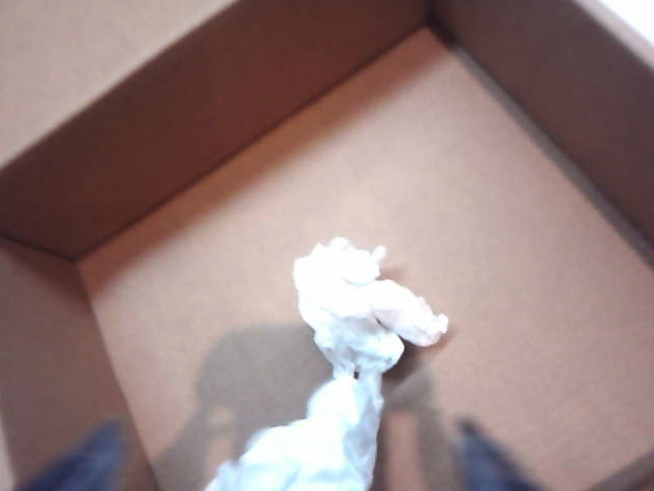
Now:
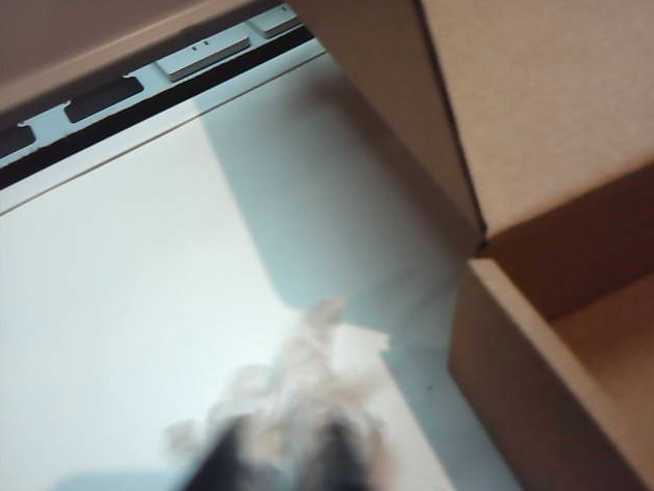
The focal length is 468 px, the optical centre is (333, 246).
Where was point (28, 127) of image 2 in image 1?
out of view
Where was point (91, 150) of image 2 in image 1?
out of view
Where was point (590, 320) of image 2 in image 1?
[165, 218]
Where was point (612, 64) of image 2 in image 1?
[80, 36]
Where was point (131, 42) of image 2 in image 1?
out of view
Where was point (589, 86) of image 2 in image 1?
[56, 62]
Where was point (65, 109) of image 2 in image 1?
out of view
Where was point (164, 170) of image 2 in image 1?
out of view
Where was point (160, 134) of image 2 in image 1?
out of view
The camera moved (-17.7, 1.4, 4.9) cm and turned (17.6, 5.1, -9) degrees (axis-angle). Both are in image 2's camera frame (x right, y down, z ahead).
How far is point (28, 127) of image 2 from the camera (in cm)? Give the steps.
Same point in image 1: out of view, so can't triangulate
Depth by eye ≈ 23.8 cm
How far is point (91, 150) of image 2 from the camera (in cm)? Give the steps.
Same point in image 1: out of view, so can't triangulate
Depth by eye ≈ 22.2 cm
